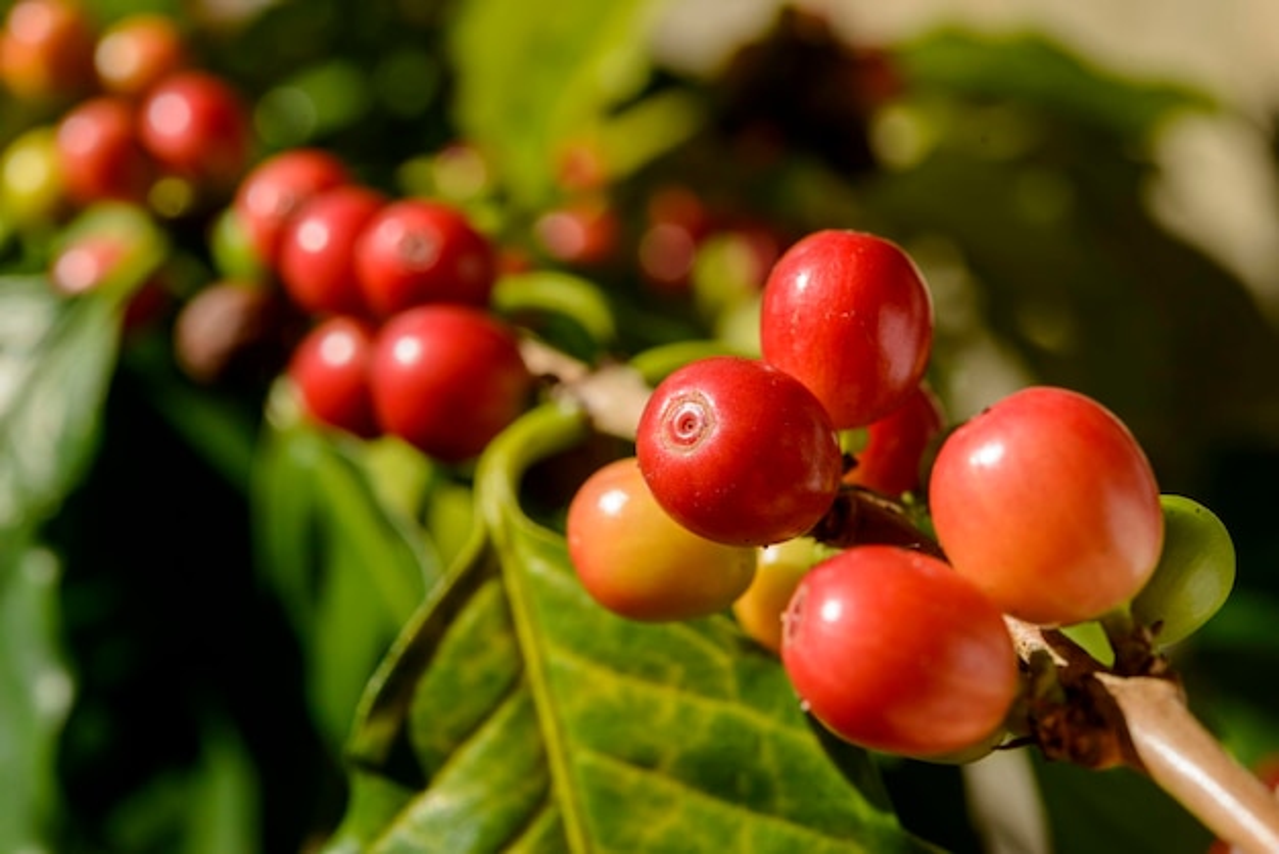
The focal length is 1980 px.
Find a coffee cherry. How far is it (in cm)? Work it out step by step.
Location: (899, 652)
Edges: (795, 595), (1006, 712)
Size in the image = √((1006 - 795)² + (712 - 595)²) = 241 px
True size ≈ 1.5 cm
Depth = focal length × true size / size in the image = 1980 × 1.5 / 241 = 12.3 cm
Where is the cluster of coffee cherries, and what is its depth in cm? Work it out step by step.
Location: (881, 599)
Edges: (611, 464), (1224, 593)
Size in the image = √((1224 - 611)² + (593 - 464)²) = 626 px
True size ≈ 4.1 cm
Depth = focal length × true size / size in the image = 1980 × 4.1 / 626 = 13.0 cm
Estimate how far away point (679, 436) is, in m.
0.129
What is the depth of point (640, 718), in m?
0.162
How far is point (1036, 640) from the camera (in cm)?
13.0
